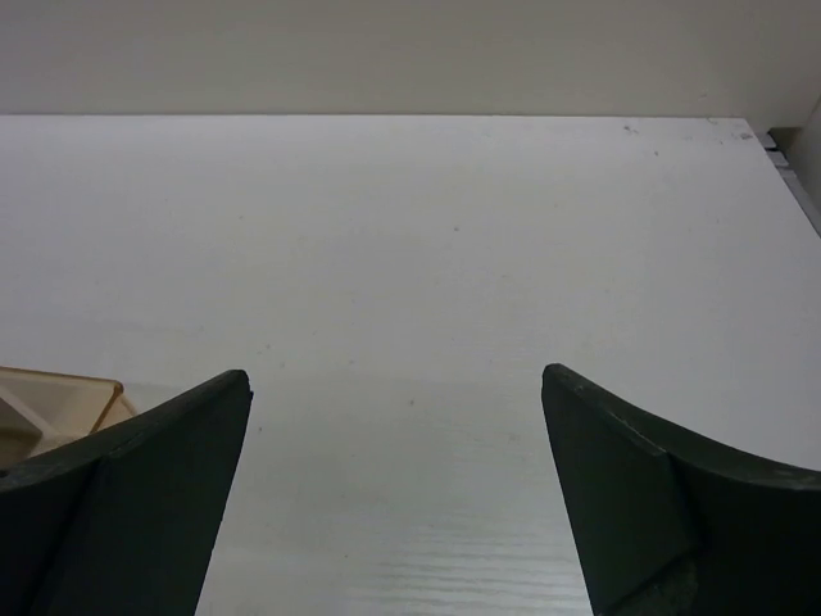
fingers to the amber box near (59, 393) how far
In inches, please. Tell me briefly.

About 9 in.

